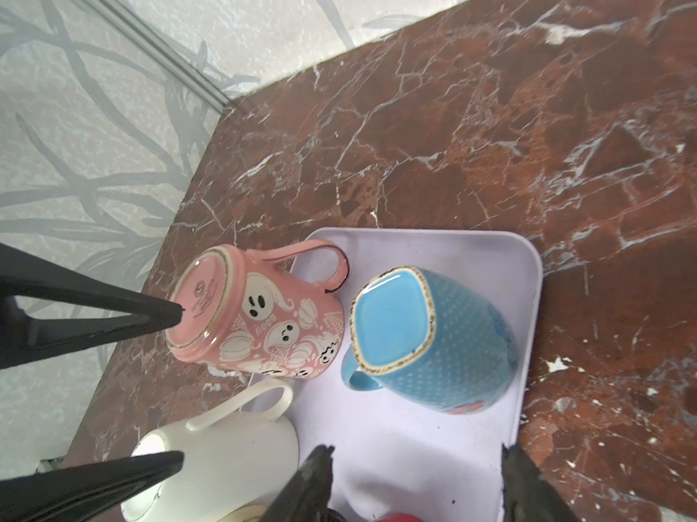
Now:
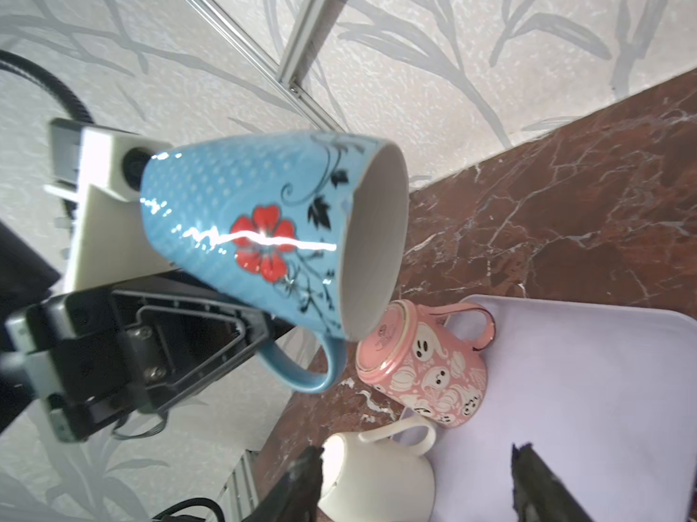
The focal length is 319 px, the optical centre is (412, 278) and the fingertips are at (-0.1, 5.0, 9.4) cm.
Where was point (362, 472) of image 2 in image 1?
[198, 464]
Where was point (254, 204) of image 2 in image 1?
out of view
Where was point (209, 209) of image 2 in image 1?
out of view
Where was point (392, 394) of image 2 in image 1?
[227, 366]
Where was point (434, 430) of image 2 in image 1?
[290, 388]
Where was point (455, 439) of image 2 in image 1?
[315, 391]
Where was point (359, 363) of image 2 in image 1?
[171, 338]
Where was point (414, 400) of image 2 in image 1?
[259, 365]
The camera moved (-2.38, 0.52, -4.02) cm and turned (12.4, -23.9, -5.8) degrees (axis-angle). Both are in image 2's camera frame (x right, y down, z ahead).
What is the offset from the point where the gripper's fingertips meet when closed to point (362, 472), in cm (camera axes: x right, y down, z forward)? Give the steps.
Match in image 1: (198, 464)
Lens distortion: small
Corrected for the turn = (198, 464) rotated by (-12.4, 23.9, 5.8) degrees = (321, 507)
Disparity in x = 321 - 362 = -41 px
Pixels from centre = 321 - 412 = -91 px
Depth = (focal length · move right - pixels from centre · move ahead) / disparity = (319 · (-2.38) - (-91) · (-4.02)) / (-41) = (-759.22 - 365.82) / (-41) = -1125.04 / (-41) = 27.4 cm
Right of the camera ≈ -4.3 cm
Down from the camera ≈ 15.6 cm
Offset = (right, down, depth) - fingertips = (-4.3, 15.6, 27.4) - (-0.1, 5.0, 9.4) = (-4.2, 10.6, 18.0) cm
Between the fingers? no
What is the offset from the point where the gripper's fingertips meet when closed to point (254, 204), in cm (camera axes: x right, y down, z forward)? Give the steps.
Match in image 1: out of view, so can't triangulate
Depth ≈ 11.3 cm
Right of the camera = (x - centre x) · depth / focal length = (254 - 412) · 11.3 / 319 = -5.6 cm
Down from the camera = (y - centre y) · depth / focal length = (204 - 278) · 11.3 / 319 = -2.6 cm
Offset = (right, down, depth) - fingertips = (-5.6, -2.6, 11.3) - (-0.1, 5.0, 9.4) = (-5.5, -7.6, 1.9) cm
Between the fingers? no
